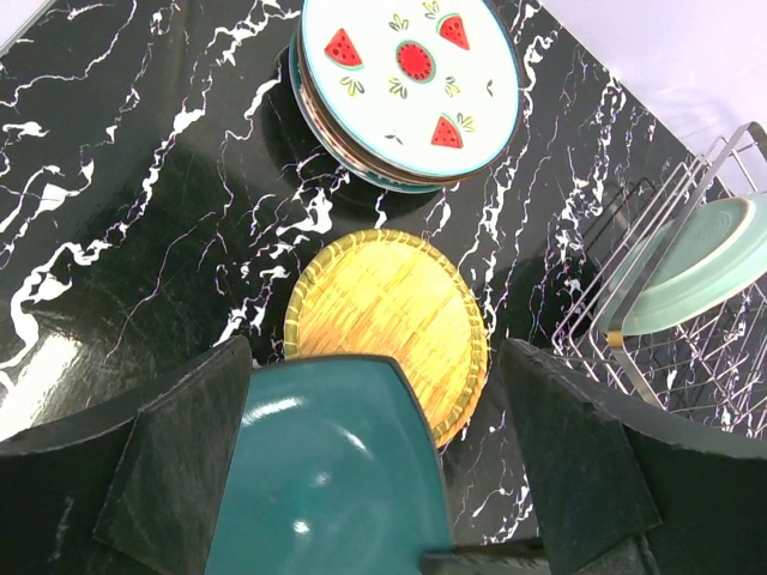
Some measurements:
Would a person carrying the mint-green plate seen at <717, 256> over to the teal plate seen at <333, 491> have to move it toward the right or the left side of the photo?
left
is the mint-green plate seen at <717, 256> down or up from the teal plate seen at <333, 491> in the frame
up
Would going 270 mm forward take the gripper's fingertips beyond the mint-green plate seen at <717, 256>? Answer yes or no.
yes
